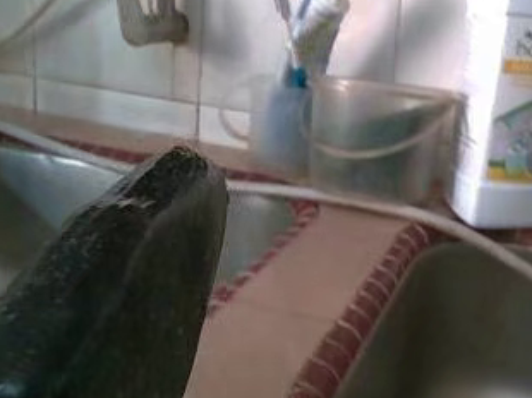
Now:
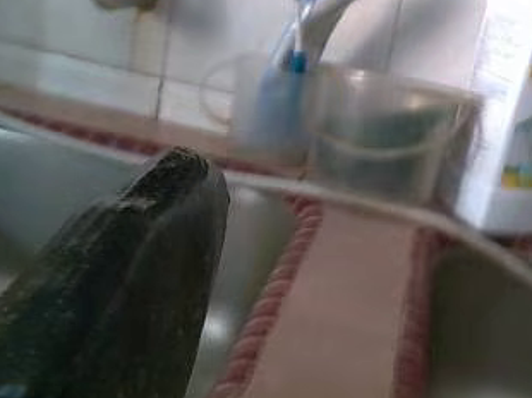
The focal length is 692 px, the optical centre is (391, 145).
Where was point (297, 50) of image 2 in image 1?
[295, 67]
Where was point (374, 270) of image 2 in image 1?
[346, 261]
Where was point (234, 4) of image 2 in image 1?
[252, 31]
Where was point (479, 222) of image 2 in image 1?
[471, 216]
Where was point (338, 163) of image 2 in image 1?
[328, 167]
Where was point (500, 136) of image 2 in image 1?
[483, 131]
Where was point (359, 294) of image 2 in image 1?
[320, 281]
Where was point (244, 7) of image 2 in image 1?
[261, 33]
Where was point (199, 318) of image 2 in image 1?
on the gripper
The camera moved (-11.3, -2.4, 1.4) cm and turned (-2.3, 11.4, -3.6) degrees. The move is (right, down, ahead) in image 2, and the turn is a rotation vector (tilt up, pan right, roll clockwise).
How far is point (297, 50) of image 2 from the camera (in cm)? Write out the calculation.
In image 1: (295, 67)
Lens distortion: small
With the camera's turn undone = (295, 67) rotated by (2.3, -11.4, 3.6) degrees = (154, 23)
Shift in x = 154 - 297 = -143 px
Pixels from centre = 154 - 391 = -237 px
Depth = (focal length * move right - pixels from centre * move ahead) / shift = (692 * (-11.3) - (-237) * 1.4) / (-143) = (-7819.6 - (-331.8)) / (-143) = -7487.8 / (-143) = 52.4 cm
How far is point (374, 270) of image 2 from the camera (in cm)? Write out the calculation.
In image 1: (346, 261)
Lens distortion: small
With the camera's turn undone = (346, 261) rotated by (2.3, -11.4, 3.6) degrees = (198, 228)
Shift in x = 198 - 374 = -176 px
Pixels from centre = 198 - 391 = -193 px
Depth = (focal length * move right - pixels from centre * move ahead) / shift = (692 * (-11.3) - (-193) * 1.4) / (-176) = (-7819.6 - (-270.2)) / (-176) = -7549.4 / (-176) = 42.9 cm
